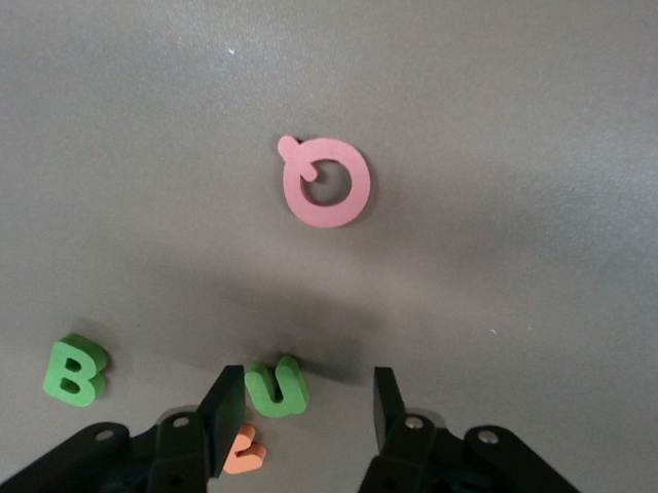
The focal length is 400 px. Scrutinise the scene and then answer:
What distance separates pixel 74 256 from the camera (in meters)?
0.173

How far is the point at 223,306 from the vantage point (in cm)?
17.2

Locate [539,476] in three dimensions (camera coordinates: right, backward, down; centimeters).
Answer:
(4.8, -9.2, 5.2)

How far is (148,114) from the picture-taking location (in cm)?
15.3

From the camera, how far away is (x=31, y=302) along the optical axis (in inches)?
7.14

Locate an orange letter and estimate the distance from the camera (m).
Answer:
(245, 454), 0.183 m

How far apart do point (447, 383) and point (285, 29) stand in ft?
0.504

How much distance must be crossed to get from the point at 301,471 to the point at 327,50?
0.608 ft

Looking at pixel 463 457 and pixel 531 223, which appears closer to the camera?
pixel 463 457

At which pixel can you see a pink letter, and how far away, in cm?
(325,182), 15.2 cm

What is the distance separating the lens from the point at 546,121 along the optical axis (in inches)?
5.48

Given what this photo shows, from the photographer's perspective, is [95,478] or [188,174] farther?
[188,174]

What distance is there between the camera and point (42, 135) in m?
0.160

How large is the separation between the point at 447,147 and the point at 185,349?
0.141m

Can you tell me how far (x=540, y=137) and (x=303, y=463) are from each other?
0.174 m

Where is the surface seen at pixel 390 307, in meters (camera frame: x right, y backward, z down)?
(0.024, -0.164, 0.023)

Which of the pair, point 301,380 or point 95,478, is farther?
point 301,380

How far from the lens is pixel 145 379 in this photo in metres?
0.186

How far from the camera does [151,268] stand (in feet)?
0.559
